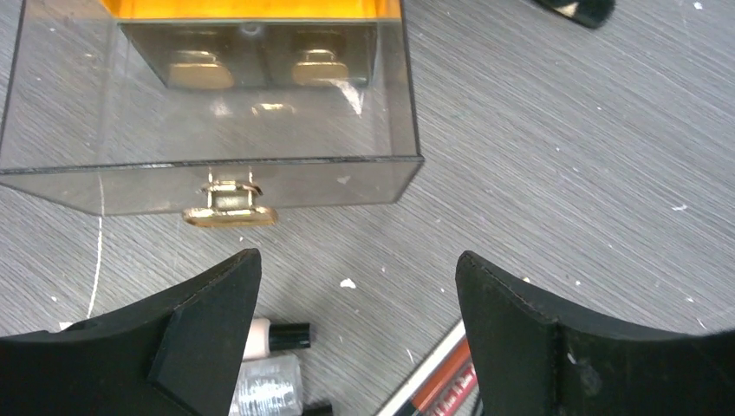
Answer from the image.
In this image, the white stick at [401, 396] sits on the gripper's right.
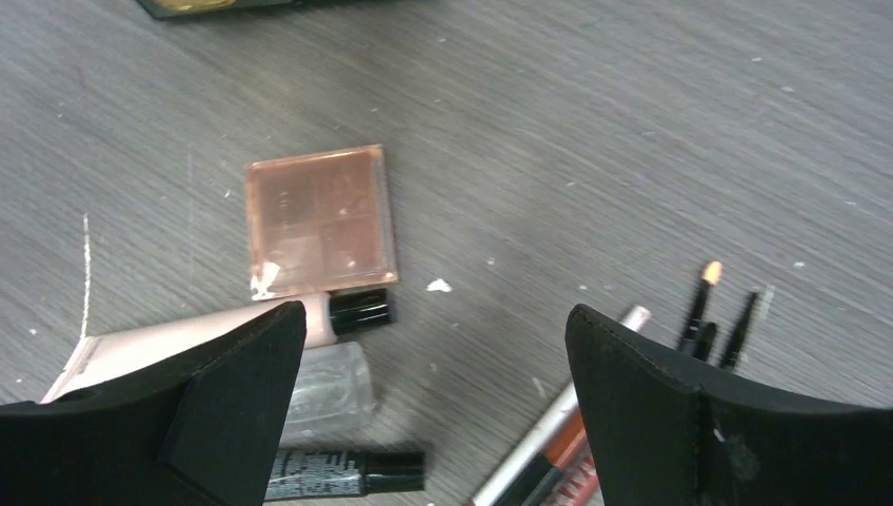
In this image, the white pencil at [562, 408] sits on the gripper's right.
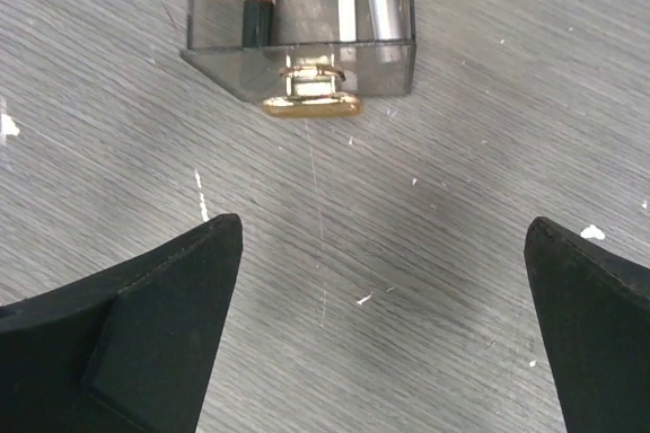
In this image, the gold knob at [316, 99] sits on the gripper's left.
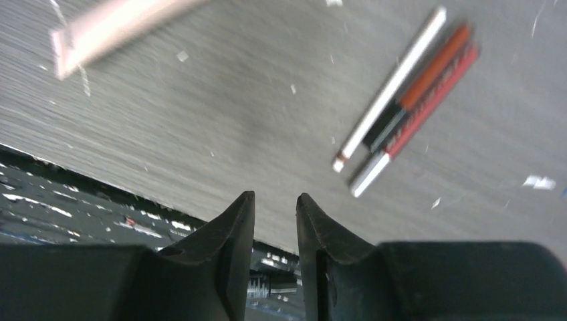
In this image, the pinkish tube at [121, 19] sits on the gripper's left.
